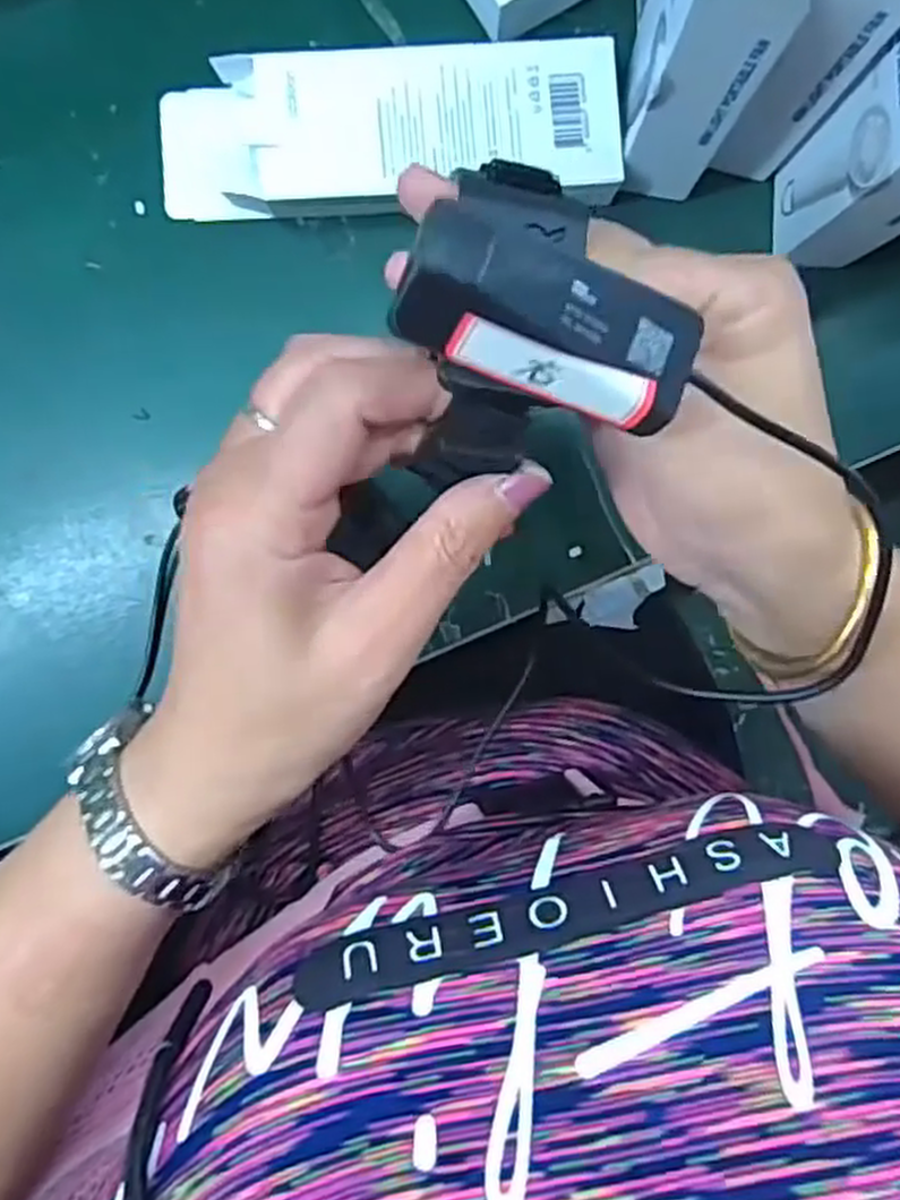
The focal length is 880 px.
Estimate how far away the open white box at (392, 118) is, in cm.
40.3
